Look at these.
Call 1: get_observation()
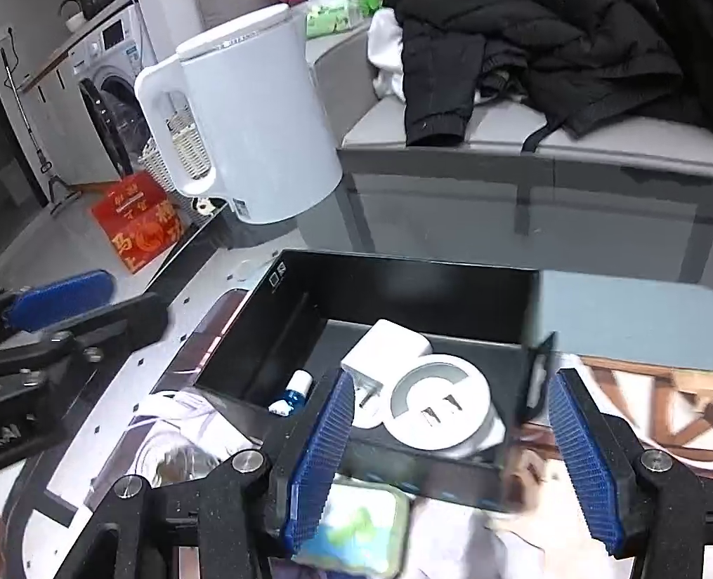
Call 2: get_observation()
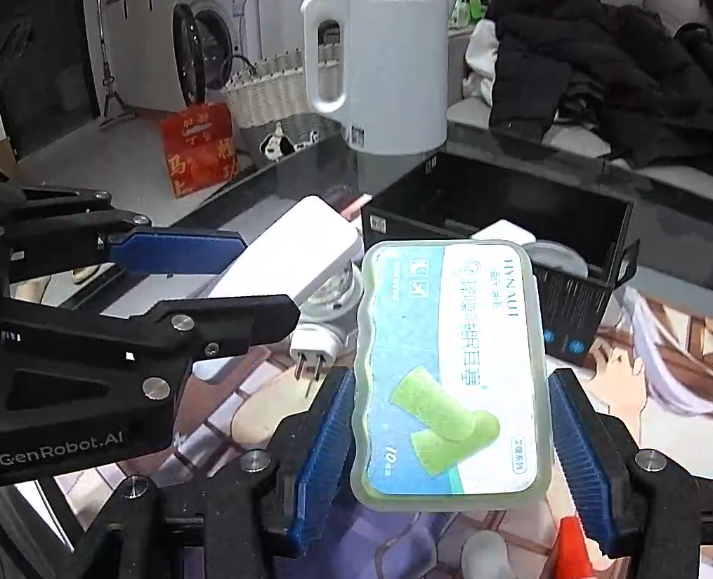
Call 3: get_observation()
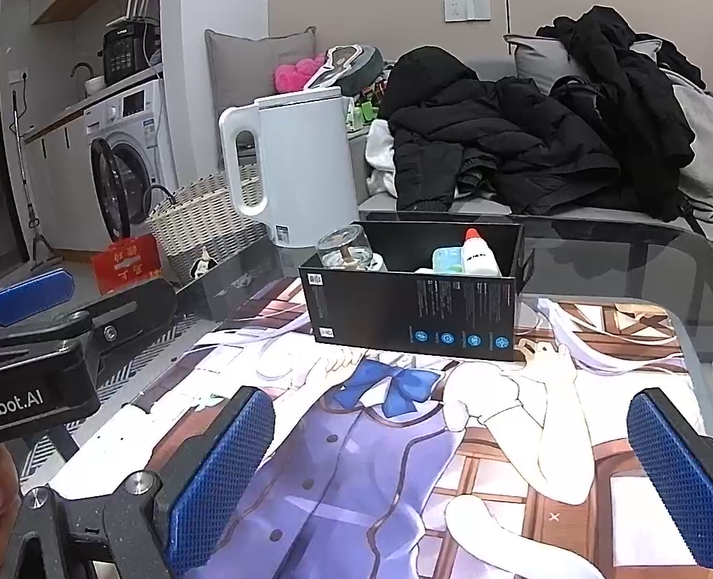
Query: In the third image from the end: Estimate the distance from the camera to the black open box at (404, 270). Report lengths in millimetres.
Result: around 263 mm
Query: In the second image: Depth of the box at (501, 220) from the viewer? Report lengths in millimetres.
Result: around 341 mm
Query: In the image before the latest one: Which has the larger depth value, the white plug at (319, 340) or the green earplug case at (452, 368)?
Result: the white plug
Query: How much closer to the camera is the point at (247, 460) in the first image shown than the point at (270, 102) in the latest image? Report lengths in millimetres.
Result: 467 mm
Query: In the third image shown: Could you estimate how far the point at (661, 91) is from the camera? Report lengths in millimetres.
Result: around 678 mm
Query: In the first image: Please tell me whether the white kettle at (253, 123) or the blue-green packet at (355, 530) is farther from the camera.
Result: the white kettle
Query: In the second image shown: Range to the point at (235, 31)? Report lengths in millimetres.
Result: around 1337 mm
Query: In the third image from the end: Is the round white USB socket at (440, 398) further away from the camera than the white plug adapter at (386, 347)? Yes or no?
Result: no
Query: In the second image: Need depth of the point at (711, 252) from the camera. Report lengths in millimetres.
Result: around 346 mm
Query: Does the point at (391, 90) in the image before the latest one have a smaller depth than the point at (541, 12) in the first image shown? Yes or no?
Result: yes
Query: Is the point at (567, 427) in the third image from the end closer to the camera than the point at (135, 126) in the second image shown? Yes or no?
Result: yes
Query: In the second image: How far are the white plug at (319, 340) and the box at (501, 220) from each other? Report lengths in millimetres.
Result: around 188 mm
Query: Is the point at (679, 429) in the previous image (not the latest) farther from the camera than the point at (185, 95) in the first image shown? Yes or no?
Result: no
